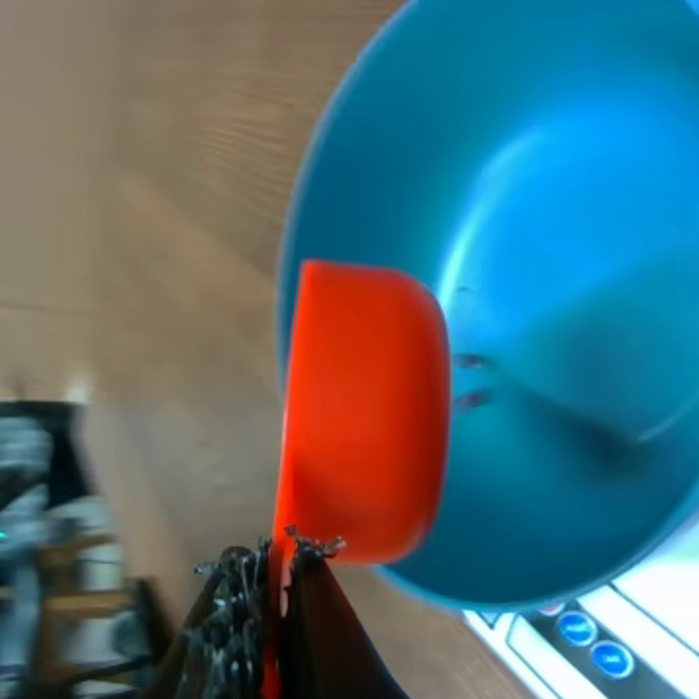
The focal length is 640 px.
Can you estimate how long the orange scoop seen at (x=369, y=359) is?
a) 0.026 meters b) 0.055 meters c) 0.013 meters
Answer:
b
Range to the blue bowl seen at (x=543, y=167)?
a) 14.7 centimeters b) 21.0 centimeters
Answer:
b
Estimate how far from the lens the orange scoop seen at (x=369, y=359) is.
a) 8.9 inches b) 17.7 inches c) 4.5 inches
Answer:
c
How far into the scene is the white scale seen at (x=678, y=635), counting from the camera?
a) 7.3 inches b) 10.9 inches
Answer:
a
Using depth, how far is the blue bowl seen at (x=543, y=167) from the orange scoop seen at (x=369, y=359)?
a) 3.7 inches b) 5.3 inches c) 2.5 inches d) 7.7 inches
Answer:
b
